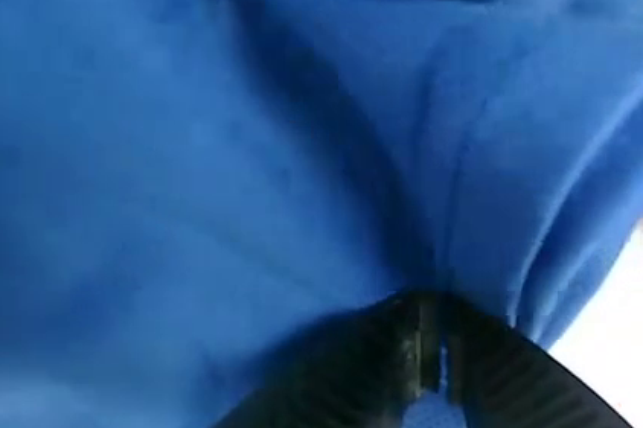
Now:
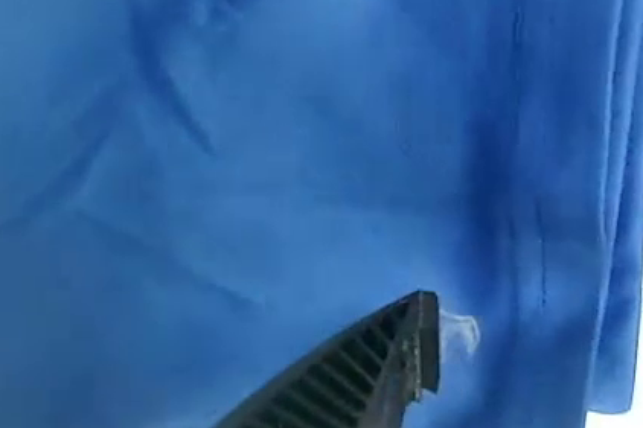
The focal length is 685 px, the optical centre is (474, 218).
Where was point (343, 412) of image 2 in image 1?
on the gripper
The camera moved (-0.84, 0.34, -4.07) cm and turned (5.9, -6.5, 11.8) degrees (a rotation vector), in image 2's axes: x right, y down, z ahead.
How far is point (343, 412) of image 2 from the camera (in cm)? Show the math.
In image 1: it moves with the camera, so can't triangulate
Depth by eye: about 9.9 cm
